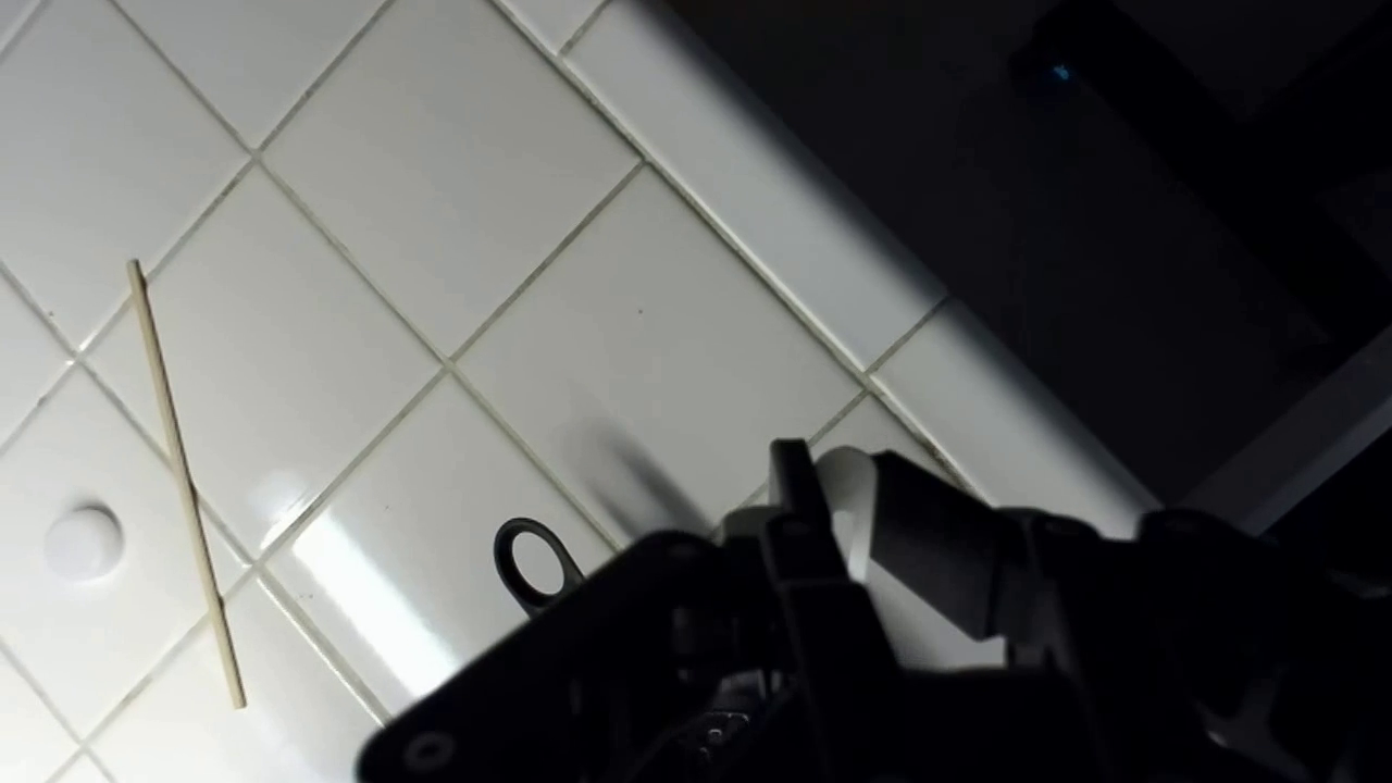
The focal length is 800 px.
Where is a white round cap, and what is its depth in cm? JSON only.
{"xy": [85, 542], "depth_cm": 32.2}
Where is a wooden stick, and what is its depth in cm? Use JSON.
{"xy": [182, 468], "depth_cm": 31.5}
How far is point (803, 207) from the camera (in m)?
0.27
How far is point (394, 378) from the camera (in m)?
0.30
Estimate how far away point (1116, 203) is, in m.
1.08
